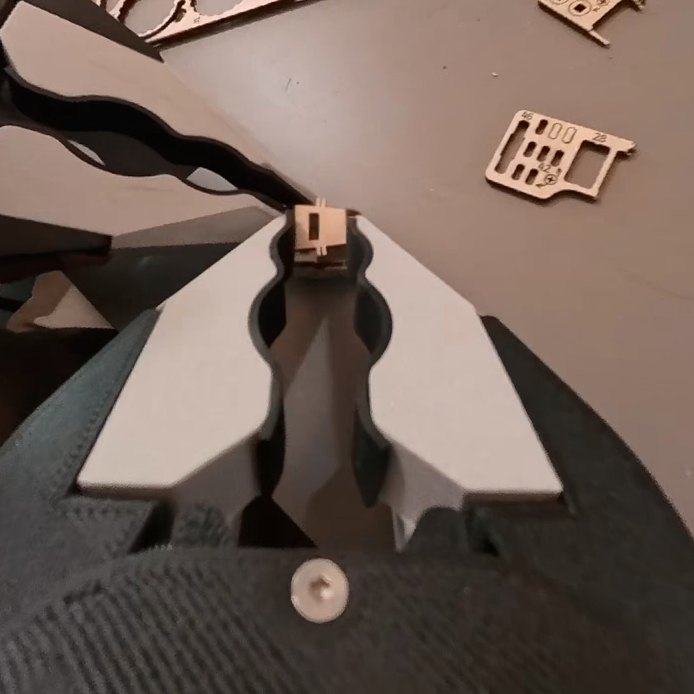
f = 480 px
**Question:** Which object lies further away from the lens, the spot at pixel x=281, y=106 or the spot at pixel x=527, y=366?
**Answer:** spot at pixel x=281, y=106

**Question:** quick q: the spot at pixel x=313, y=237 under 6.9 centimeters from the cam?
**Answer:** no

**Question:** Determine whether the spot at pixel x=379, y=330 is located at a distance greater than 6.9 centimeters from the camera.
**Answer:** yes

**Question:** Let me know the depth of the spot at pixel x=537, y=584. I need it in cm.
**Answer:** 5.7

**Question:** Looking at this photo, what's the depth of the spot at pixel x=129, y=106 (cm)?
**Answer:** 12.4

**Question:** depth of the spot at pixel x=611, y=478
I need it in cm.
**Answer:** 7.1

